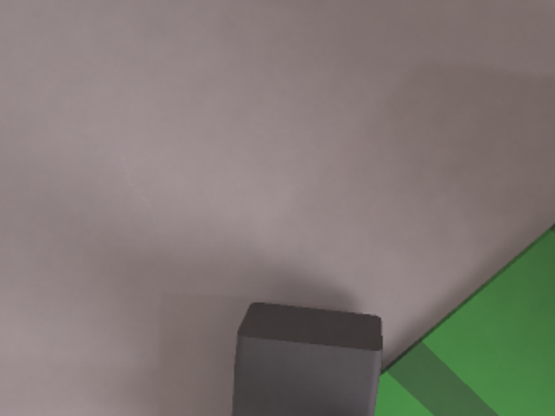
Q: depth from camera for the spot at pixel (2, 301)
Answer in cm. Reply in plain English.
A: The spot at pixel (2, 301) is at a depth of 10.7 cm.
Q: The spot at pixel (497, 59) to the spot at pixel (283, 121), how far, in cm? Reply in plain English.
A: Taking depth into account, the spot at pixel (497, 59) and the spot at pixel (283, 121) are 3.3 cm apart.
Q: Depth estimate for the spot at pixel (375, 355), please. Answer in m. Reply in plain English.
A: The estimated depth of the spot at pixel (375, 355) from the camera is 0.084 m.
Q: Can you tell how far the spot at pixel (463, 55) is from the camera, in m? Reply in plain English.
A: Measured from the camera, the spot at pixel (463, 55) is 0.087 m away.
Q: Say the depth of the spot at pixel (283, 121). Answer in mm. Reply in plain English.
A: The distance between the lens and the spot at pixel (283, 121) is 93 mm.
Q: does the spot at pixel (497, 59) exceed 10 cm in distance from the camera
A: no
